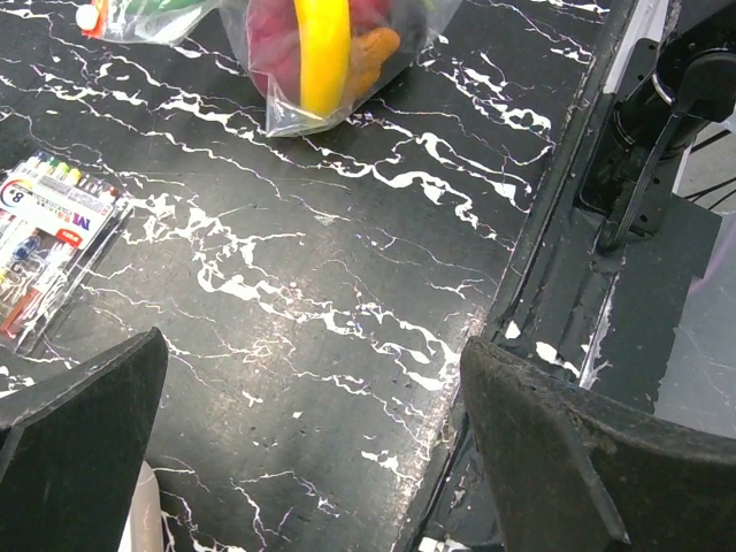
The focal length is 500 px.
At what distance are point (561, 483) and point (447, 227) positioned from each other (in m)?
0.335

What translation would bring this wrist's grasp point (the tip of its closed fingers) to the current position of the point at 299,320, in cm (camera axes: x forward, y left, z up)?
(22.5, 3.5, -1.3)

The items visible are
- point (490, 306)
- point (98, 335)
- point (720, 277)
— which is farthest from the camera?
point (720, 277)

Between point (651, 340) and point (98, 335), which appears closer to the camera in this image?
point (98, 335)

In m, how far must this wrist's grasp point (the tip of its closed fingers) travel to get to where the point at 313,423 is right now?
0.219

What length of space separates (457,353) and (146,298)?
0.782 ft

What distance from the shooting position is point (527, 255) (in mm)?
414

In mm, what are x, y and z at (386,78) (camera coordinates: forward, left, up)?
(430, -15, 169)

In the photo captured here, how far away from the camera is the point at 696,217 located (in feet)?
1.439

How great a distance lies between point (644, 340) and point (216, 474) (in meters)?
0.331

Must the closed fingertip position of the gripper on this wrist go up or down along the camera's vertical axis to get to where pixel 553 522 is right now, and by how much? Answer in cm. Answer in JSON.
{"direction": "down", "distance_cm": 2.4}

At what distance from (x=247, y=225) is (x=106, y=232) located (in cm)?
11.3

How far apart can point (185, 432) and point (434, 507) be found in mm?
179

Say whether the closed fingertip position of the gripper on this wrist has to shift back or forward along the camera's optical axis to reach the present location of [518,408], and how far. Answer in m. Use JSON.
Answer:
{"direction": "back", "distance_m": 0.041}

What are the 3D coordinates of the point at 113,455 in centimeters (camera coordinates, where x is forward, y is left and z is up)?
(10.6, 5.8, -4.1)

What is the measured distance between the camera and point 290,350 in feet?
1.195

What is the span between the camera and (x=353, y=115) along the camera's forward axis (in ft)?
1.444

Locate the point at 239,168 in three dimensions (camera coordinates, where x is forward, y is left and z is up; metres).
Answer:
(0.410, 0.108, 0.090)

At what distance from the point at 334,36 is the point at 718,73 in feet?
0.823

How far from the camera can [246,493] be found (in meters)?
0.328

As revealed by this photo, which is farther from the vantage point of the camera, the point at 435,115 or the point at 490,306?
the point at 435,115

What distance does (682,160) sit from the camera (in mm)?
459

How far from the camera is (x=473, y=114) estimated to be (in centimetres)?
45.4

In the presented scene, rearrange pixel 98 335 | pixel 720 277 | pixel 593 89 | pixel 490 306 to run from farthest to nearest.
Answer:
pixel 593 89 > pixel 720 277 > pixel 490 306 > pixel 98 335

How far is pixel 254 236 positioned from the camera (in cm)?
39.1

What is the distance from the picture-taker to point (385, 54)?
15.86 inches

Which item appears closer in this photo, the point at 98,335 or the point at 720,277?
the point at 98,335
